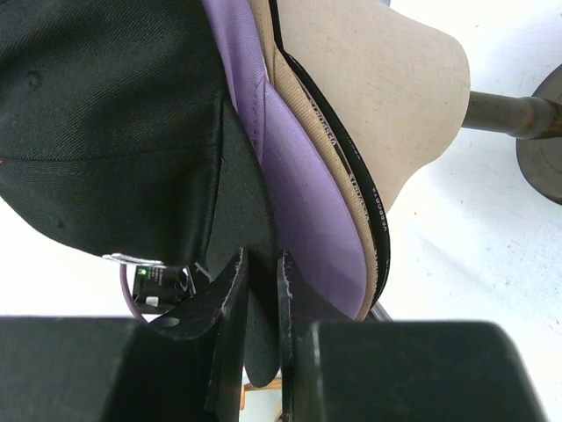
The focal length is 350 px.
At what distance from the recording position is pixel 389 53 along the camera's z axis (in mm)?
186

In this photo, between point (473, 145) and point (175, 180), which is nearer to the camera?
point (175, 180)

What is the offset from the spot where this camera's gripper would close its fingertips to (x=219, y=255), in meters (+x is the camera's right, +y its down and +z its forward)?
(-0.024, 0.002, 0.018)

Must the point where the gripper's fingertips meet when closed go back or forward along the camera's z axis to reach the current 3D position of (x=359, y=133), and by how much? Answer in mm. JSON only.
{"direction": "forward", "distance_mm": 28}

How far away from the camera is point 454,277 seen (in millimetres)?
492

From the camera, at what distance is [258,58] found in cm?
12.7

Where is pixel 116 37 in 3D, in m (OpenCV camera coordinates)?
(-0.058, -0.063, 0.121)

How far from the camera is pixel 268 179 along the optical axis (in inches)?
5.69

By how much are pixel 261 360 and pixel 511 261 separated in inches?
14.89

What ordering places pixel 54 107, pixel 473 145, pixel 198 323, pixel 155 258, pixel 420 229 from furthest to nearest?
pixel 420 229, pixel 473 145, pixel 155 258, pixel 54 107, pixel 198 323

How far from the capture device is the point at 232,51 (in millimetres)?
127

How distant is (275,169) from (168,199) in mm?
51

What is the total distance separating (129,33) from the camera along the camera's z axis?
120mm

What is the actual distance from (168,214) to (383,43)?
0.470ft

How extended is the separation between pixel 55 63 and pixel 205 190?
2.82 inches

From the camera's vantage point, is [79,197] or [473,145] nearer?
[79,197]

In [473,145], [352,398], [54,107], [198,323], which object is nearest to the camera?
[352,398]

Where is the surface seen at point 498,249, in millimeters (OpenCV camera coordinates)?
(270, 41, 423)

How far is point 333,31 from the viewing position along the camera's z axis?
0.162 m

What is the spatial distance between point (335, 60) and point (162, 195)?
0.336 ft

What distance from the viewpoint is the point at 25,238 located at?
0.763 metres

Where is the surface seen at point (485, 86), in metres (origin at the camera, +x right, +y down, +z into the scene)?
(0.266, -0.169, 0.444)

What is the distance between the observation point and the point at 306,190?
139 mm

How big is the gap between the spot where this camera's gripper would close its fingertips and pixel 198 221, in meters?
0.038

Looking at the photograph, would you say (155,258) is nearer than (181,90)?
No

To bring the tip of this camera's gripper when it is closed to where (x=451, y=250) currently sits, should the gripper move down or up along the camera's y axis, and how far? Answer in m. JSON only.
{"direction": "down", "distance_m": 0.033}

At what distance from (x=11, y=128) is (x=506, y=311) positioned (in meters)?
0.490
